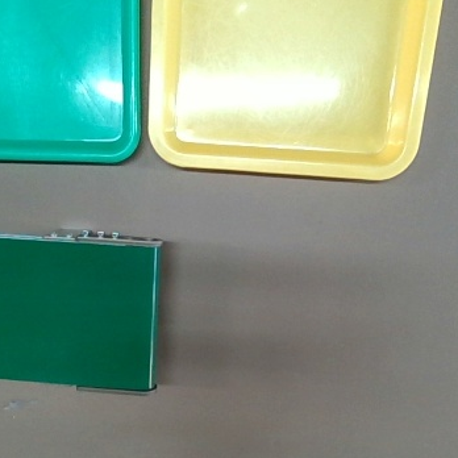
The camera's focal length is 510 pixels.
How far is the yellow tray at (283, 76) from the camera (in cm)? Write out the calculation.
True size: about 26.4 cm
Edge pixels: (152, 70), (428, 80)
Size in pixels = sqrt((428 - 152)^2 + (80 - 70)^2) = 276 px
Depth = focal length * true size / size in pixels = 510 * 26.4 / 276 = 48.8 cm
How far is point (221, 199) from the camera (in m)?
0.539
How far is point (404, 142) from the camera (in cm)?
49.7
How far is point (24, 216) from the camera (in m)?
0.555
